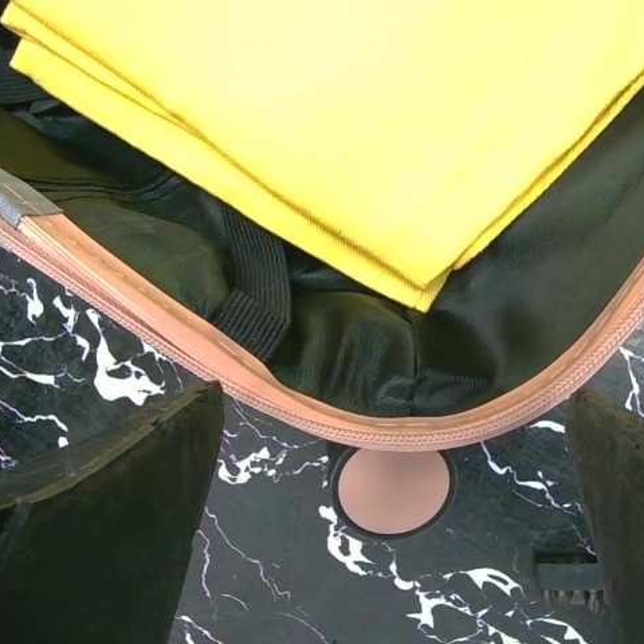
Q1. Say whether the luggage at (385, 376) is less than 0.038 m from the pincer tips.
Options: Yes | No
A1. No

